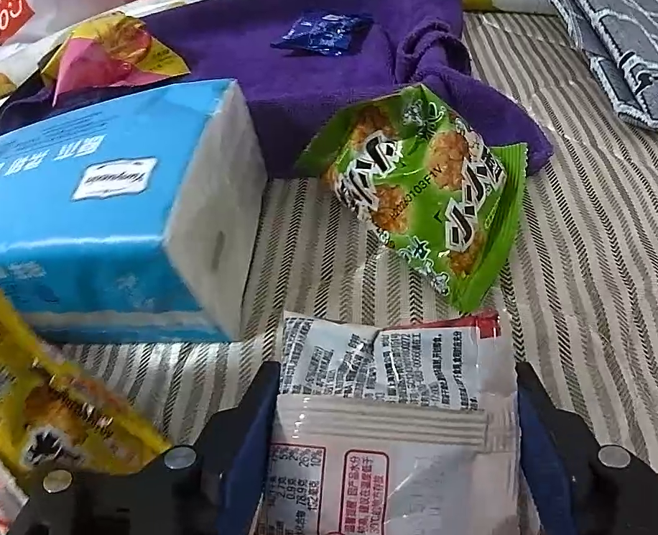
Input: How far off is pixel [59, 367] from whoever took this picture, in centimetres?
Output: I'd say 9.1 cm.
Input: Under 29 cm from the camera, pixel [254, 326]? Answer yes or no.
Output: yes
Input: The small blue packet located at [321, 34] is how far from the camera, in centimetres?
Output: 26.4 cm, roughly.
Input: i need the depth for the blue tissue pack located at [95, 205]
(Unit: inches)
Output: Estimated at 4.4 in.
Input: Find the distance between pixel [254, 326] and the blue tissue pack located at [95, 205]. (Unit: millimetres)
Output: 66 mm
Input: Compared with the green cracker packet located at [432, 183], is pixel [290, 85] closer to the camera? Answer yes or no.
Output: no
